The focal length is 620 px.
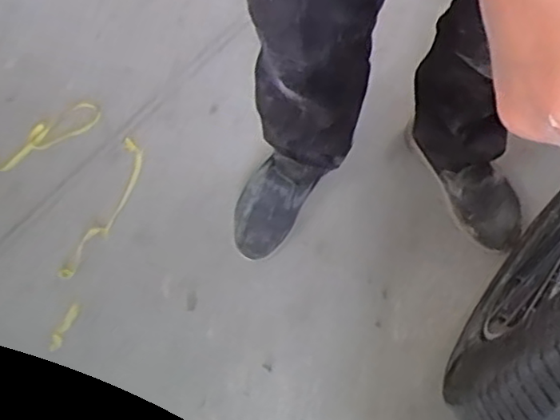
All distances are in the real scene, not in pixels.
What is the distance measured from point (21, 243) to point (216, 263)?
1.088ft

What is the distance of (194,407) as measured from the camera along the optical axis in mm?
963

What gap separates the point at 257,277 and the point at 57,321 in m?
0.331

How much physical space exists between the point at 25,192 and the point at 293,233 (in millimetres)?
469

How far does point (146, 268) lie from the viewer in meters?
1.031

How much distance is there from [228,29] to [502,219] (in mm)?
610

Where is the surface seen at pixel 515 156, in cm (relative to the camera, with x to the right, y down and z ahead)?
(37.4, -8.4, 99.0)

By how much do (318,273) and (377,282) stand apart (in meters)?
0.098

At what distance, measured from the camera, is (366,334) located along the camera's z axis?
98.7 centimetres

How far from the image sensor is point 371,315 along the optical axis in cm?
99.9

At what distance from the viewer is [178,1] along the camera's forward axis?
122.0 cm

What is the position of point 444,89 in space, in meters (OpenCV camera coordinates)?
(0.230, -0.169, 0.871)

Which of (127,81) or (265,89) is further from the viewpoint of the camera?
(127,81)

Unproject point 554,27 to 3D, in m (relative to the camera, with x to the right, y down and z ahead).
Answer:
(0.069, -0.046, 0.157)

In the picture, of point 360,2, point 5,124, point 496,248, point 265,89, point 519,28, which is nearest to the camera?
point 519,28

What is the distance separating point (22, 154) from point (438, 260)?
750 mm

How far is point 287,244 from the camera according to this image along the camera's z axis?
1.023 meters

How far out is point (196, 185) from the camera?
1.084 metres

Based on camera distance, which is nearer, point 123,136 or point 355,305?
point 355,305

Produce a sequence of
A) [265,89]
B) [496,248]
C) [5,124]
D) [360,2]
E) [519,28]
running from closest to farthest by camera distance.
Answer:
[519,28] → [360,2] → [265,89] → [496,248] → [5,124]

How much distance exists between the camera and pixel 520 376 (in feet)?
1.630

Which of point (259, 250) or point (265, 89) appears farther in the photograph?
point (259, 250)

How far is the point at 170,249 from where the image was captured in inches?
41.14
